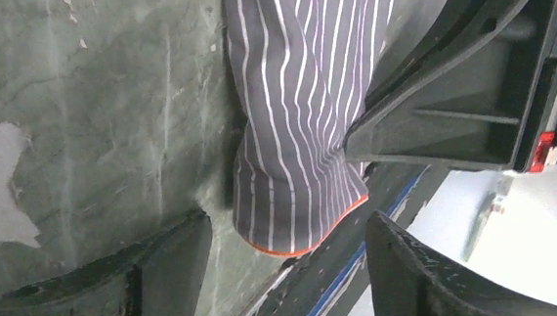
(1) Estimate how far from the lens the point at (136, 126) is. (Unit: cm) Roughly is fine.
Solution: 12 centimetres
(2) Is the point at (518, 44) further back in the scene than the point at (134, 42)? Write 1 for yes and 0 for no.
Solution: 1
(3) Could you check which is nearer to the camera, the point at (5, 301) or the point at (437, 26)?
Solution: The point at (5, 301)
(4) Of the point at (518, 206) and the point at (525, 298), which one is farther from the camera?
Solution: The point at (518, 206)
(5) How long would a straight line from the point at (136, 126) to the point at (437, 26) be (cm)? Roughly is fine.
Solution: 15 centimetres
